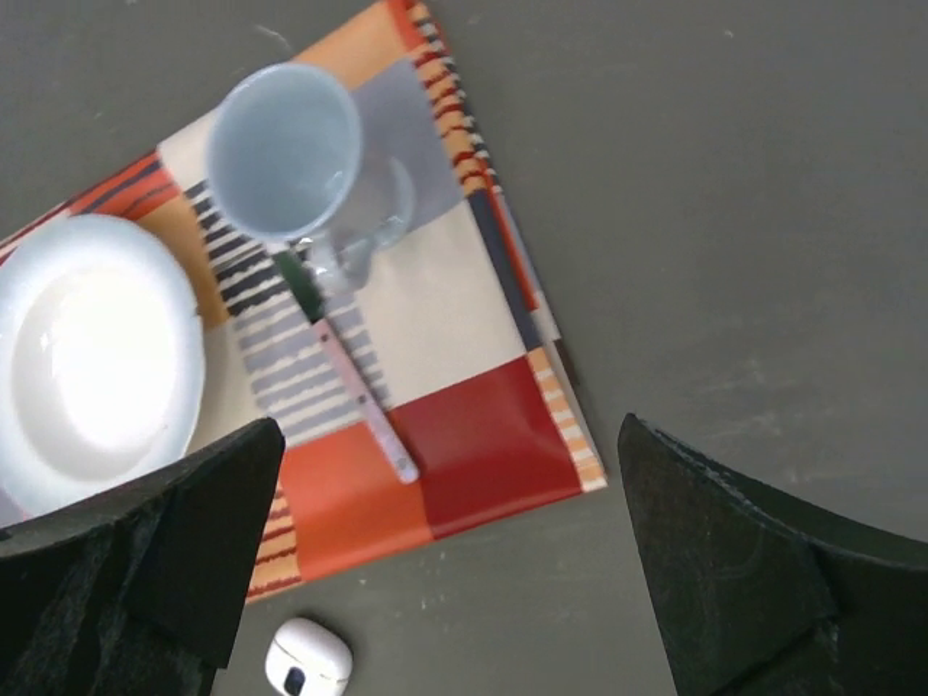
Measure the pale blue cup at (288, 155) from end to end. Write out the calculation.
Actual size ≈ 11.6 cm
Edge pixels: (223, 101), (393, 241)
Size in the image = √((393 - 223)² + (241 - 101)²) = 220 px
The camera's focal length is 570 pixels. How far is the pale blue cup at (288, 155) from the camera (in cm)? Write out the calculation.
Distance = focal length · actual size / size in the image = 570 · 11.6 / 220 = 30.1 cm
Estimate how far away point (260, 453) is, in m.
0.133
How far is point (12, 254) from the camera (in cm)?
39.1
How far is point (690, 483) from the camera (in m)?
0.103
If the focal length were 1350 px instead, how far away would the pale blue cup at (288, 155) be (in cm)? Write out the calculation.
Distance = focal length · actual size / size in the image = 1350 · 11.6 / 220 = 71.2 cm
